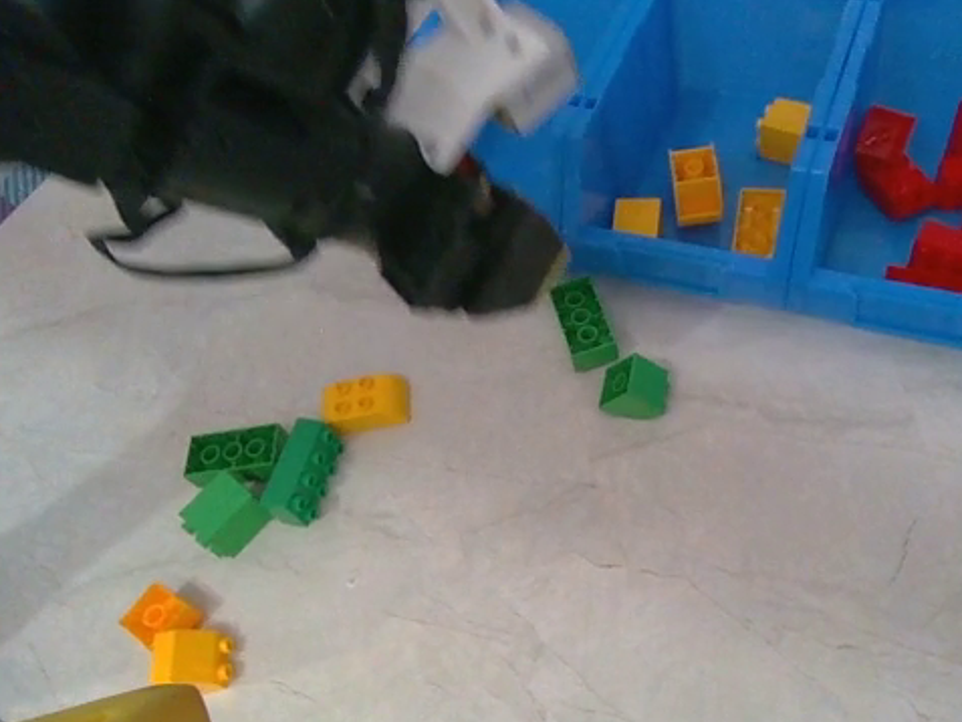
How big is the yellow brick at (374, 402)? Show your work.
Actual size: about 6.0 cm
Endpoints: (320, 410), (410, 397)
Size in pixels = sqrt((410 - 320)^2 + (410 - 397)^2) = 91 px
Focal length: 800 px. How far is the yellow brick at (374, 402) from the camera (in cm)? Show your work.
Depth = focal length * actual size / size in pixels = 800 * 6.0 / 91 = 52.7 cm
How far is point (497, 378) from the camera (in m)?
0.549
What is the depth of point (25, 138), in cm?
22.9
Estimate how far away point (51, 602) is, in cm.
51.4
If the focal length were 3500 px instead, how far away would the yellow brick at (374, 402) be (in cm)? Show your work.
Depth = focal length * actual size / size in pixels = 3500 * 6.0 / 91 = 230.8 cm
